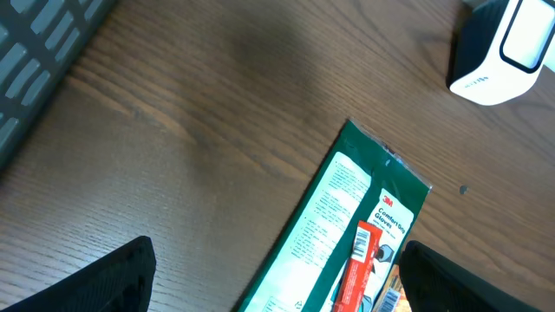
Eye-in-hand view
**For the next grasp on the white scanner at pixel 507,30, shift left or shift right?**
right

**how much left or right till im lined up with the red bar wrapper at pixel 368,233
Give it in cm. Count right as positive.**
9.7

**Give the two-axis move, ignoring depth, that centers the gripper on the grey basket at pixel 47,26. Give it in cm. Positive means right and down.**
[-13.1, -6.9]

**Is the green packet at pixel 367,187 left or right of the gripper, and by how much in cm? Count right as positive.**
9.7

**How far is the red bar wrapper at pixel 368,233 in front of your fingers, counting only the direction they point in cm?**
16.5

**How far should the fingers shift up or down, in the wrist frame, to be in line with the white scanner at pixel 507,30 in cm? Count down as positive.**
-6.1

**How far is it, along the gripper's heading, from the fingertips to the grey basket at pixel 47,26 in cm?**
10.3

